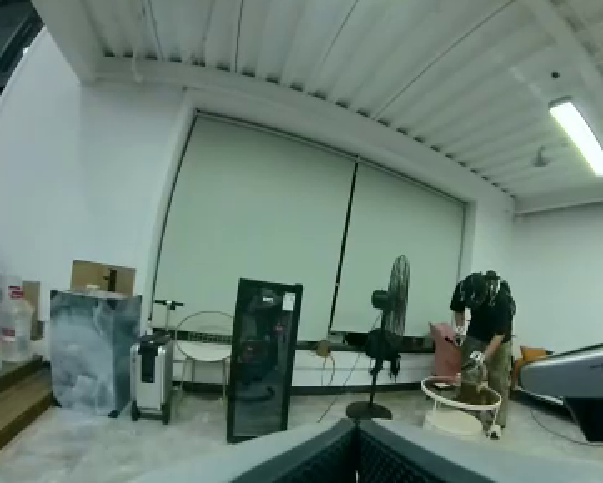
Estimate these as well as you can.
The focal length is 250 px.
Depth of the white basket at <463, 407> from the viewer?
111.8 cm, roughly.
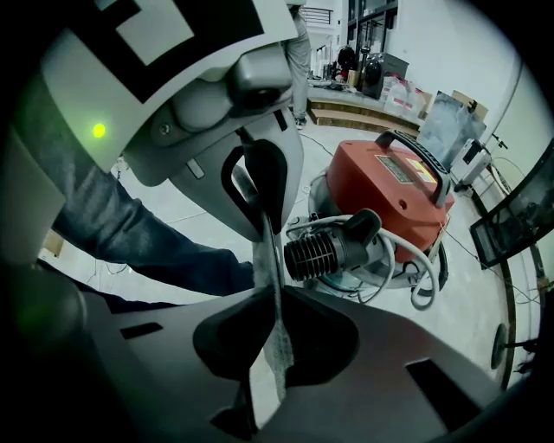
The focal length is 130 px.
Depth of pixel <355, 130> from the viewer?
116.0 cm, roughly.
